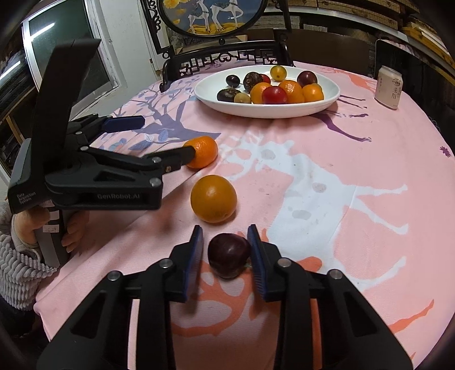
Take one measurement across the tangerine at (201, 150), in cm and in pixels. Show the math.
Real size ≈ 3.2 cm
Endpoints: (199, 137), (204, 167)
Size in pixels = √((204 − 199)² + (167 − 137)²) = 30 px
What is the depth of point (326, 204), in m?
0.129
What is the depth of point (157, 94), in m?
0.432
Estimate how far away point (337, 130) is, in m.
0.190
